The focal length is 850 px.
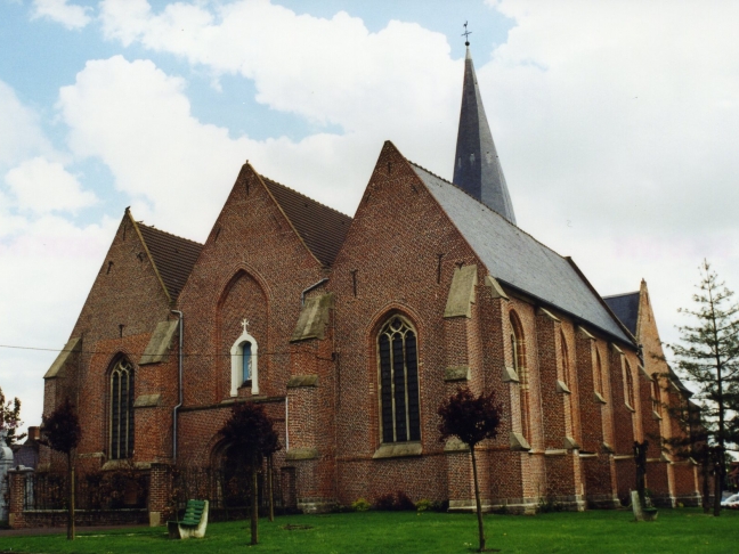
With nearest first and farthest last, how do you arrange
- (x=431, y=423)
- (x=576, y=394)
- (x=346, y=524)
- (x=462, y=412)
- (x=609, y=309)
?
(x=462, y=412), (x=346, y=524), (x=431, y=423), (x=576, y=394), (x=609, y=309)

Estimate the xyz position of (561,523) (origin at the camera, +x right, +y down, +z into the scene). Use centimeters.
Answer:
(509, 654, 2253)

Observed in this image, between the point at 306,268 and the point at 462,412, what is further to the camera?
the point at 306,268

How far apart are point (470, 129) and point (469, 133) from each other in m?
0.30

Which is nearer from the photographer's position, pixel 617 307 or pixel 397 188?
pixel 397 188

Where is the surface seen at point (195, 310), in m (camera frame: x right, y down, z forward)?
(-6.86, 1.33, 33.75)

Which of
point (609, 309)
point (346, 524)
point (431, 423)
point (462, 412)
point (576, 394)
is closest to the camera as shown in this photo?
point (462, 412)

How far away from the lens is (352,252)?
30.3 m

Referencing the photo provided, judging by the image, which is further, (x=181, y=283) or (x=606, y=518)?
(x=181, y=283)

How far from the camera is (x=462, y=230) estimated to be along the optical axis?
29226mm

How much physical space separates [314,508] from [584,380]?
12.7 m

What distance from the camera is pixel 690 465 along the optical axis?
4195 cm

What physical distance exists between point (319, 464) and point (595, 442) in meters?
11.7

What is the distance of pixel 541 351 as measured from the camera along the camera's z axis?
1222 inches

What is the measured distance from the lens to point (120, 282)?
3643 centimetres

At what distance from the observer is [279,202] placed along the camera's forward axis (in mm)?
34145

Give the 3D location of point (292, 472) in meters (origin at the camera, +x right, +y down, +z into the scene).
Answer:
(-2.57, 6.53, 28.55)

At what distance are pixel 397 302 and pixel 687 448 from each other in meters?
18.4

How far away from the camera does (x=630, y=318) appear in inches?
1863

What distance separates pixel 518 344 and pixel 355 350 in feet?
19.0

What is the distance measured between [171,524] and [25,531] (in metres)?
7.01

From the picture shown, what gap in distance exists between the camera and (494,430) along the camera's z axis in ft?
61.1

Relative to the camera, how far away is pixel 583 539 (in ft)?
59.8
